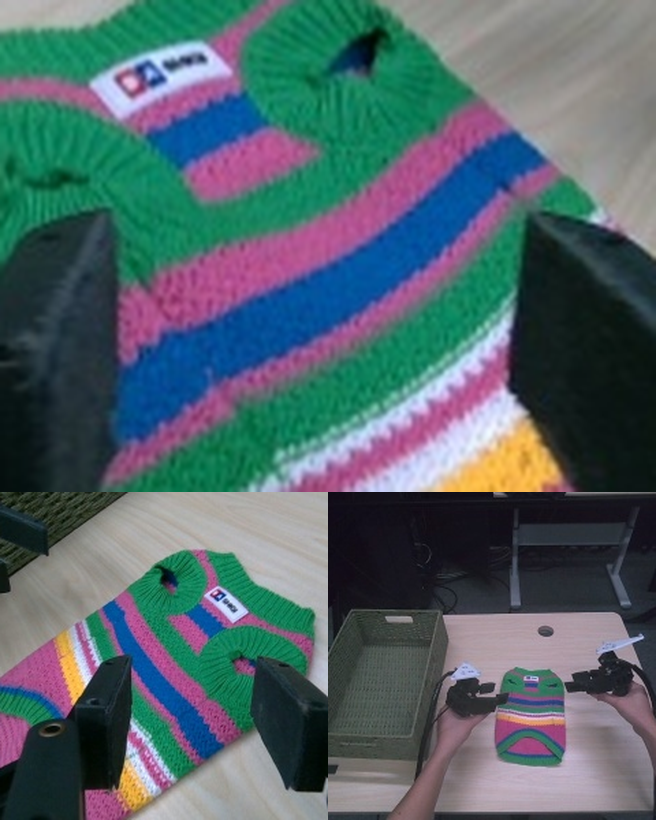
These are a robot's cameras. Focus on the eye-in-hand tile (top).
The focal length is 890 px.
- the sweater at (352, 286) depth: 0.204 m
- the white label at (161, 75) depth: 0.227 m
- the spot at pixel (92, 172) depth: 0.199 m
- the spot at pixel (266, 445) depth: 0.174 m
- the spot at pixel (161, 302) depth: 0.181 m
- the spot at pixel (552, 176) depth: 0.253 m
